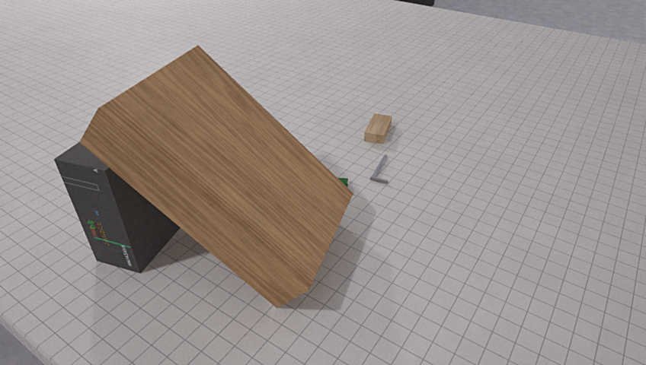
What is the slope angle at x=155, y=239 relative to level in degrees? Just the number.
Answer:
90
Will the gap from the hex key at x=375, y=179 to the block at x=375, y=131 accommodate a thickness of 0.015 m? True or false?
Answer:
true
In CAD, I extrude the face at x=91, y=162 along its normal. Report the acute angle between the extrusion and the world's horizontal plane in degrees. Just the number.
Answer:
90
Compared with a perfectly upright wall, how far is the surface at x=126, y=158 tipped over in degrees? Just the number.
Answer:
0
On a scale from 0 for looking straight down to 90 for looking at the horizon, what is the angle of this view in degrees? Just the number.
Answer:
53
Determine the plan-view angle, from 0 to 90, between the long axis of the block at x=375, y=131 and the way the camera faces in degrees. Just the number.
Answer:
18
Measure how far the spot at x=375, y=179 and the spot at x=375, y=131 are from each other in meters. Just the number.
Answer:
0.088
